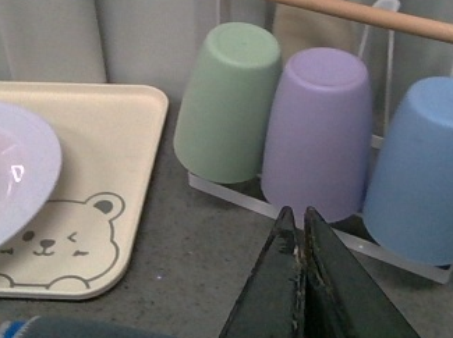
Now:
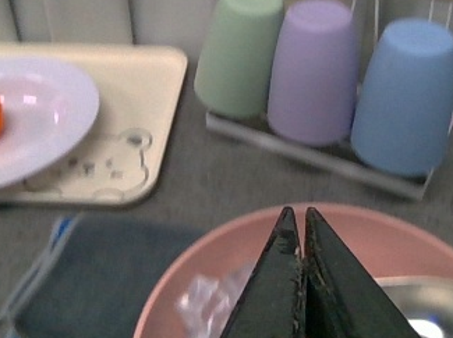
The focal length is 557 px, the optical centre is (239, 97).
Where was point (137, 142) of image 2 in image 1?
[106, 209]
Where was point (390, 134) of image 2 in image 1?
[415, 220]
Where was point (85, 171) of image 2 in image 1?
[43, 250]
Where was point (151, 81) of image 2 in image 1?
[125, 128]
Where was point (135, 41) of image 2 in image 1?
[108, 77]
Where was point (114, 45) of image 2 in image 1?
[83, 85]
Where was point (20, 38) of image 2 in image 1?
out of view
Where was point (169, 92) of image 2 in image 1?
[146, 141]
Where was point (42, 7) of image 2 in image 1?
[0, 40]
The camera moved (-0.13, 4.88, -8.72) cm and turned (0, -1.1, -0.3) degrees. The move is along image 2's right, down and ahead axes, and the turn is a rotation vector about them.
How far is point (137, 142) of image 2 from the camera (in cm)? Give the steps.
Match in image 1: (106, 209)
Lens distortion: small
Corrected for the turn = (106, 209) rotated by (0, 1.1, 0.3) degrees = (117, 208)
Parallax in y = 208 − 142 = 66 px
Pixels from centre = 208 − 97 = 111 px
Depth = (focal length × move down − pixels from centre × move ahead) ÷ parallax = (557 × 4.88 − 111 × (-8.72)) ÷ 66 = (2718.16 − (-967.92)) ÷ 66 = 3686.08 ÷ 66 = 55.8 cm
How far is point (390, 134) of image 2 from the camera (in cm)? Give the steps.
Match in image 1: (415, 220)
Lens distortion: small
Corrected for the turn = (415, 220) rotated by (0, 1.1, 0.3) degrees = (426, 222)
Parallax in y = 222 − 134 = 88 px
Pixels from centre = 222 − 97 = 125 px
Depth = (focal length × move down − pixels from centre × move ahead) ÷ parallax = (557 × 4.88 − 125 × (-8.72)) ÷ 88 = (2718.16 − (-1090)) ÷ 88 = 3808.16 ÷ 88 = 43.3 cm
